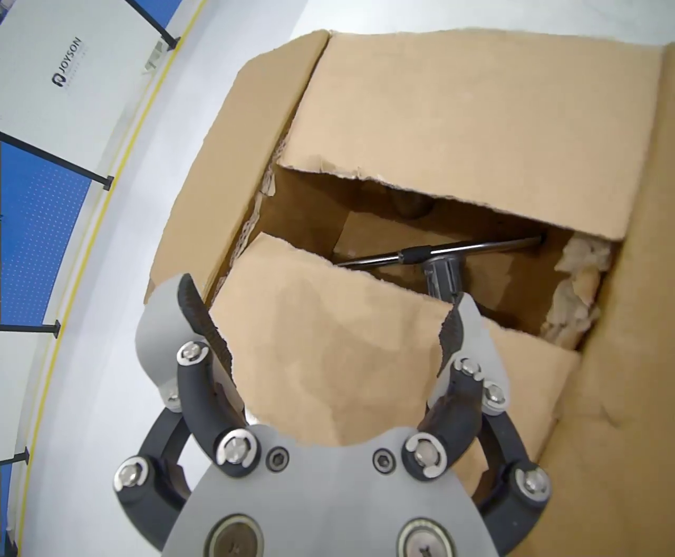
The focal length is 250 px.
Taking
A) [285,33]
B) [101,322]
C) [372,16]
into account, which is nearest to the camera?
[372,16]

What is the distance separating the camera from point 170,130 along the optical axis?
1.823 meters

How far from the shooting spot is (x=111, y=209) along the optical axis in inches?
77.84

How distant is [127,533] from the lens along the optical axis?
134.0 cm

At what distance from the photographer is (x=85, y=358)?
5.837ft

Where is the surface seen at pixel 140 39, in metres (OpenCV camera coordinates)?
(-1.561, -2.033, 1.883)

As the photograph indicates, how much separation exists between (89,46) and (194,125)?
111.1cm

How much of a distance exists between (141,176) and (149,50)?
1.178m

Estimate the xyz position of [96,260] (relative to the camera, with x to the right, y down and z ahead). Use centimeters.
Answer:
(-186.1, -18.6, 193.9)

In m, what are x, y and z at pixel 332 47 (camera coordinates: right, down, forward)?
(0.005, -0.239, 0.243)

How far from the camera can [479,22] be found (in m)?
0.327

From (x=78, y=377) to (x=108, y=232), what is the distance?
3.722 ft

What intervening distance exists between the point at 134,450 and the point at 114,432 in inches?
9.44

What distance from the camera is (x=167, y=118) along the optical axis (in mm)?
1867

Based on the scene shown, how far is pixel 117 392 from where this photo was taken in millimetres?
1557

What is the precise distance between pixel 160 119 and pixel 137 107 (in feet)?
1.377

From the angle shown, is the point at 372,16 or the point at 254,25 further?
the point at 254,25

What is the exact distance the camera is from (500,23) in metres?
0.314

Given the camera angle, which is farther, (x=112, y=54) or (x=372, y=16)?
(x=112, y=54)

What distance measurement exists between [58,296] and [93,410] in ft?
3.634

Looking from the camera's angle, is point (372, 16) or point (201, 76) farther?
point (201, 76)

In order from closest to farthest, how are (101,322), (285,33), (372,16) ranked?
(372,16) < (285,33) < (101,322)

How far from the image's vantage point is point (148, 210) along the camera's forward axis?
175.0 cm
